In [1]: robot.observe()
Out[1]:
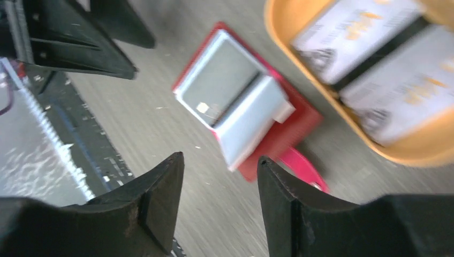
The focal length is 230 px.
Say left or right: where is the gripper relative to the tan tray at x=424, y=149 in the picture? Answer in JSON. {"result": "left"}
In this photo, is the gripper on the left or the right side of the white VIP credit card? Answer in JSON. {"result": "left"}
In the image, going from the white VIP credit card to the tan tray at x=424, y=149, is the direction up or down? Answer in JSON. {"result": "down"}
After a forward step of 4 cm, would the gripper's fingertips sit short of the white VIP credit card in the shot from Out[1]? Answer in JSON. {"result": true}
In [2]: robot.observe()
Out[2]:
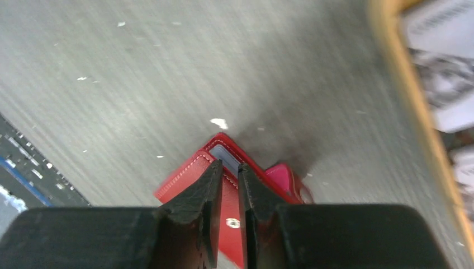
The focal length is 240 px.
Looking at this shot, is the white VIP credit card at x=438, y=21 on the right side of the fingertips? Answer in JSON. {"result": true}
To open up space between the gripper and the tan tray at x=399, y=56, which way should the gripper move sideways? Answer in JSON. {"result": "left"}
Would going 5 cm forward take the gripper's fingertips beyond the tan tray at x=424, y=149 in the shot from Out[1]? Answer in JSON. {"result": true}
